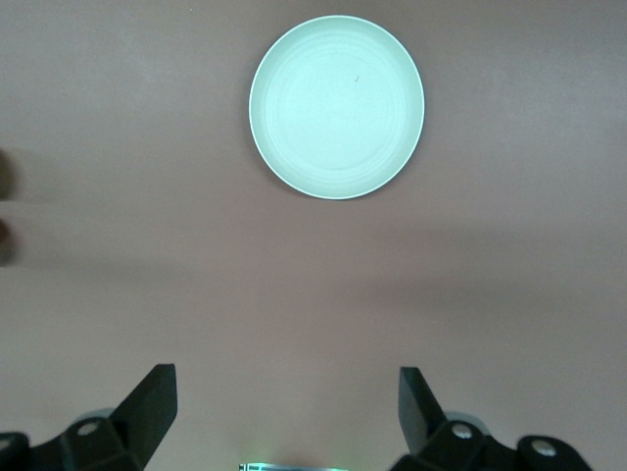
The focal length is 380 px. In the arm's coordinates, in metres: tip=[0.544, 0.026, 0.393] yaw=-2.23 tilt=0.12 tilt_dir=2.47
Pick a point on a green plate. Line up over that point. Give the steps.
Green plate: pixel (336, 105)
Where the gripper would land: (306, 214)
Error right in the image: about 0.042 m
Error up in the image: about 0.148 m
Image right, in the arm's axes = (cos(yaw), sin(yaw)) = (cos(-2.23), sin(-2.23)) = (-0.612, -0.790)
Image up, in the arm's axes = (-sin(yaw), cos(yaw)) = (0.790, -0.612)
Move = error right * image right + error up * image up = 0.042 * (-0.612, -0.790) + 0.148 * (0.790, -0.612) = (0.091, -0.124) m
New position = tip + move = (0.544, 0.026) + (0.091, -0.124) = (0.635, -0.098) m
Length of the move = sqrt(0.091^2 + (-0.124)^2) = 0.154 m
Already lined up (within 0.02 m)? 0.154 >= 0.02, so no
